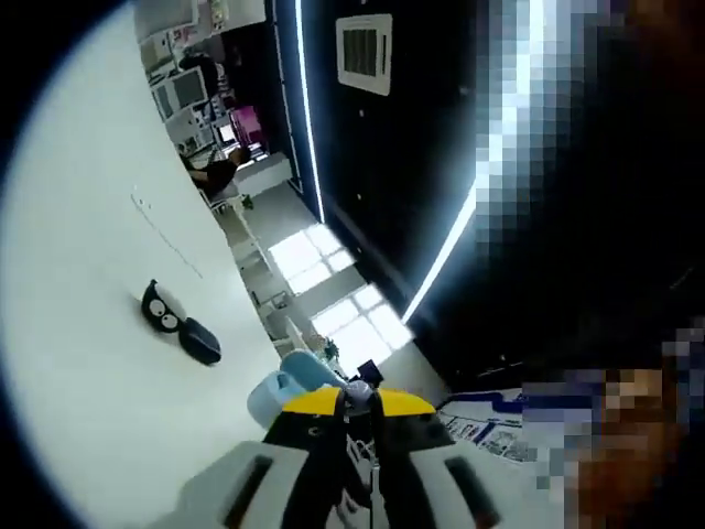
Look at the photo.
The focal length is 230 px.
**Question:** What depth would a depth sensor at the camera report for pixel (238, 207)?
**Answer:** 3.61 metres.

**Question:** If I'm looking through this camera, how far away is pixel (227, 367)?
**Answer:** 0.36 metres.

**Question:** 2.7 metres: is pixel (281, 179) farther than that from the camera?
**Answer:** Yes.

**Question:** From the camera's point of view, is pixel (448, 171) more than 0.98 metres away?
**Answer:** Yes.

